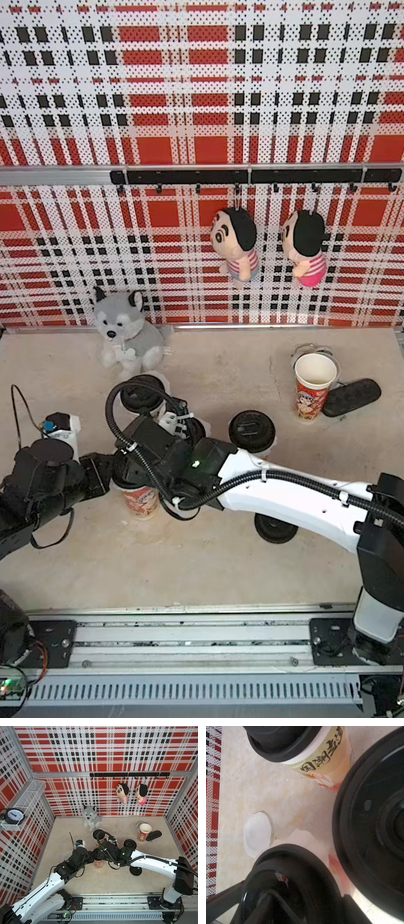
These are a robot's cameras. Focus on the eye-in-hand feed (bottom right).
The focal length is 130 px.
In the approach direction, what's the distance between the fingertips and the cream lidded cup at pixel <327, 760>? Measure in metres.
0.095

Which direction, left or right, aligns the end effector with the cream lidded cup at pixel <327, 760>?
right

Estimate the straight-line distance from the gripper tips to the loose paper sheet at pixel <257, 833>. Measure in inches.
11.9

